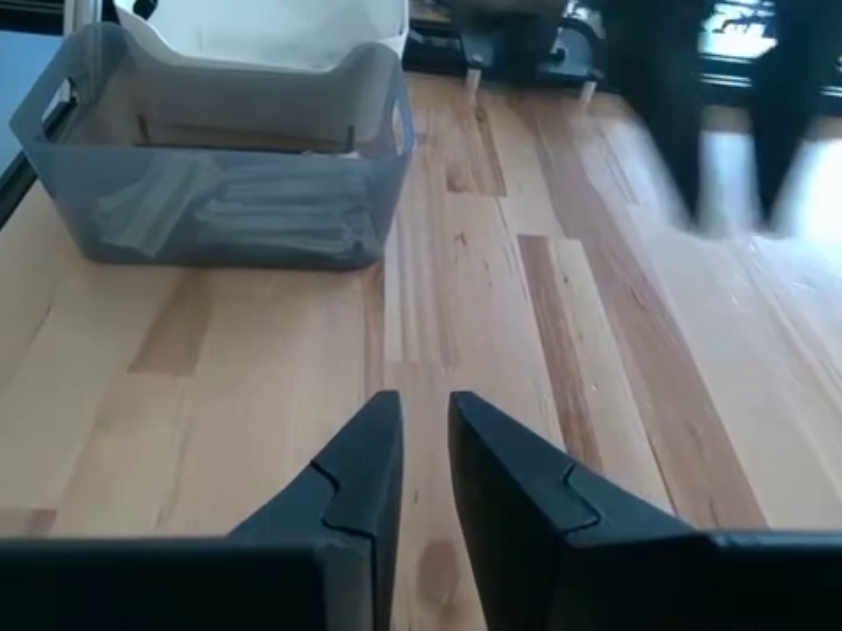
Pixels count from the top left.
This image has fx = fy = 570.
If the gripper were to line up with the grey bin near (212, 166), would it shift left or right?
left

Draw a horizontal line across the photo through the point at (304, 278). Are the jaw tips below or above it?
below

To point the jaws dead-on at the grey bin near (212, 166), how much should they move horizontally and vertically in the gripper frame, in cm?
left 9.2, then up 2.6

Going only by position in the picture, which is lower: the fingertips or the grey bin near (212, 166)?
the fingertips

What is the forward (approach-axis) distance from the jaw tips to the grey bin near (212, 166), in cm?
19.3

